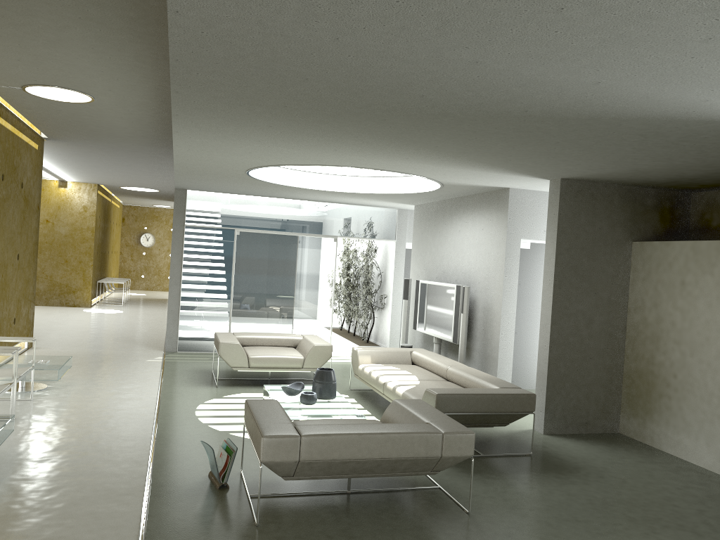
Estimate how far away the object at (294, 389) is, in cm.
675.0
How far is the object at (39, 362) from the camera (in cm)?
708.2
